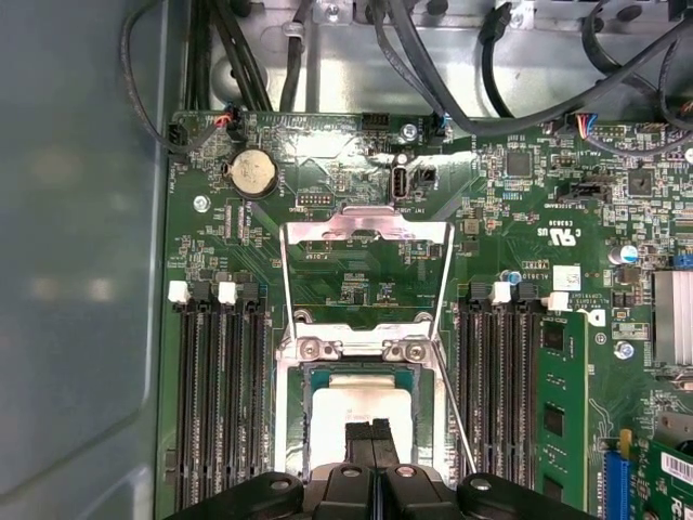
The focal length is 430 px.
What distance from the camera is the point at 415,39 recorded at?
14.4 cm

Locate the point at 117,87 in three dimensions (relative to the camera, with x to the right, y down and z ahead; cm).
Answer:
(-8.2, -6.4, 15.5)

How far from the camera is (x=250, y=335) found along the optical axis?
0.190 metres

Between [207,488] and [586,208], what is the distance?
8.41 inches

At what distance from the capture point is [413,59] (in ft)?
0.492

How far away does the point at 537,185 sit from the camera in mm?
200

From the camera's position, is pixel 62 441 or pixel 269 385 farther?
pixel 269 385

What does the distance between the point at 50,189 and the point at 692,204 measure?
0.850 feet

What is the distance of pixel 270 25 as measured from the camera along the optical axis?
0.218 m

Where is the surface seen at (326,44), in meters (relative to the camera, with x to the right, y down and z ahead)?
(-0.009, -0.111, 0.217)

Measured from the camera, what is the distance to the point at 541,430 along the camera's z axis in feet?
0.600

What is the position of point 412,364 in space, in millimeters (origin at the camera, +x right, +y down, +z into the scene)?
(30, 44, 189)

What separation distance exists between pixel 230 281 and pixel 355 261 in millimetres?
57

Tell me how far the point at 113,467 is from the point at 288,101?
0.576ft

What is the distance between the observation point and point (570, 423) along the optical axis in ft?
0.551

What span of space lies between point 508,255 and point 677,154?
0.096 meters

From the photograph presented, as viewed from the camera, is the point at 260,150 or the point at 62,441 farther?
the point at 260,150

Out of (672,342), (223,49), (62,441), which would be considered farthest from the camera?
(223,49)

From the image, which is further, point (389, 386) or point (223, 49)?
point (223, 49)

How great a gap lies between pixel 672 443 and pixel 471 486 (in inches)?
4.60

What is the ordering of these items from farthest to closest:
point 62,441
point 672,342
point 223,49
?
point 223,49 > point 672,342 > point 62,441

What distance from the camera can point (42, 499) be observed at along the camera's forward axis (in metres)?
0.120

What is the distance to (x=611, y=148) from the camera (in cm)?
18.5
